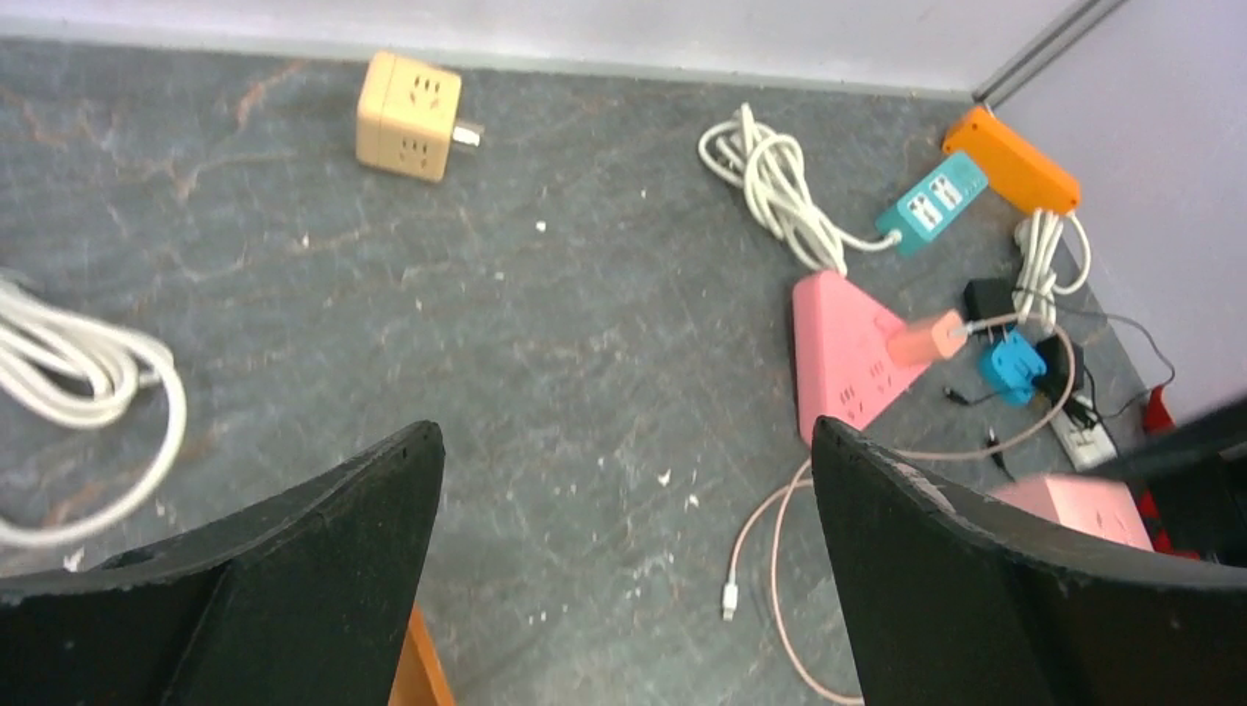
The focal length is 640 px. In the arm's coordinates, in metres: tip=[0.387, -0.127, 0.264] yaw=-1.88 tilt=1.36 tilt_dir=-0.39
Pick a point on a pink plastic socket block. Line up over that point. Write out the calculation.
Pink plastic socket block: at (1084, 503)
Spot straight below the gripper: (472, 574)
Gap right in the image ≈ 0.283 m
Gap up in the image ≈ 0.024 m
Image right, in the arm's axes = (cos(yaw), sin(yaw)) = (cos(-1.88), sin(-1.88)) = (-0.304, -0.953)
Image up, in the arm's axes = (-sin(yaw), cos(yaw)) = (0.953, -0.304)
Move = gap right · image right + gap up · image up = 0.283 · (-0.304, -0.953) + 0.024 · (0.953, -0.304) = (-0.063, -0.277) m
Target = tip + move = (0.387, -0.127) + (-0.063, -0.277) = (0.324, -0.404) m
Length of the move = √((-0.063)² + (-0.277)²) = 0.284 m
Lined up already (within 0.02 m)? 0.284 ≥ 0.02, so no
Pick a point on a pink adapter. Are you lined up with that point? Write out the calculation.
Pink adapter: at (863, 353)
Spot straight below the gripper: (472, 574)
Gap right in the image ≈ 0.275 m
Gap up in the image ≈ 0.169 m
Image right, in the arm's axes = (cos(yaw), sin(yaw)) = (cos(-1.88), sin(-1.88)) = (-0.304, -0.953)
Image up, in the arm's axes = (-sin(yaw), cos(yaw)) = (0.953, -0.304)
Move = gap right · image right + gap up · image up = 0.275 · (-0.304, -0.953) + 0.169 · (0.953, -0.304) = (0.077, -0.313) m
Target = tip + move = (0.387, -0.127) + (0.077, -0.313) = (0.464, -0.440) m
Length of the move = √(0.077² + (-0.313)²) = 0.322 m
Lined up (within 0.02 m)? 0.322 ≥ 0.02, so no
